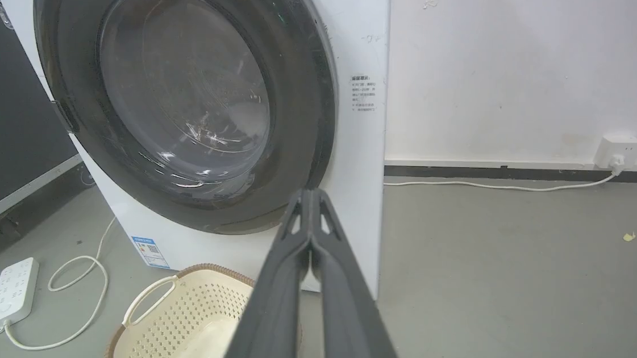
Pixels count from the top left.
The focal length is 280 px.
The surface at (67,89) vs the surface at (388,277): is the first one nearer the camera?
yes
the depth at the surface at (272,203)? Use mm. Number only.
444
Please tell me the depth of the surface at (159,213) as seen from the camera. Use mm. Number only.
536
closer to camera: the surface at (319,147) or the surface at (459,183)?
surface at (319,147)
